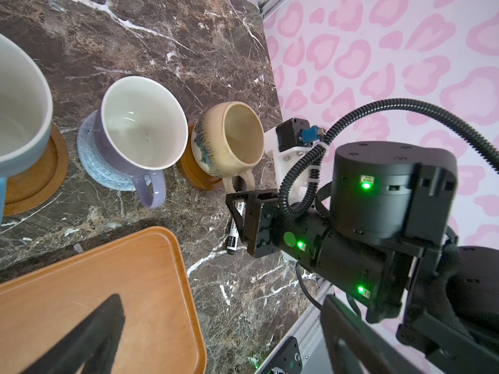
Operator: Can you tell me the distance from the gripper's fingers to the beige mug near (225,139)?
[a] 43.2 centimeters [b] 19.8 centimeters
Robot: b
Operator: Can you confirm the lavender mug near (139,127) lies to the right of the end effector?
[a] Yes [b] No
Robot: b
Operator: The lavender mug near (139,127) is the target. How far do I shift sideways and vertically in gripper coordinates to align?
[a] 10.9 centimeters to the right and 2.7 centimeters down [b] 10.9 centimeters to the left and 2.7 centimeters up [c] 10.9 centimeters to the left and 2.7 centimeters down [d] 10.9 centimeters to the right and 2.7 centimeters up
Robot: b
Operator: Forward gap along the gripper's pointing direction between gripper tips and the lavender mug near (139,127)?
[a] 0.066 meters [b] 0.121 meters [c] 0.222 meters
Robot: c
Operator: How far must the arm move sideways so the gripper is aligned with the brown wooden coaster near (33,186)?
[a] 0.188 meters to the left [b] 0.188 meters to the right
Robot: a
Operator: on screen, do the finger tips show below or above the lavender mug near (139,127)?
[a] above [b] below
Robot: b
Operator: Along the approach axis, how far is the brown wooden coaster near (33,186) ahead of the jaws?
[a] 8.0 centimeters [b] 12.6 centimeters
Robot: b
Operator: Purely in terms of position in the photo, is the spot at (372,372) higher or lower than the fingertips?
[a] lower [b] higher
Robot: a
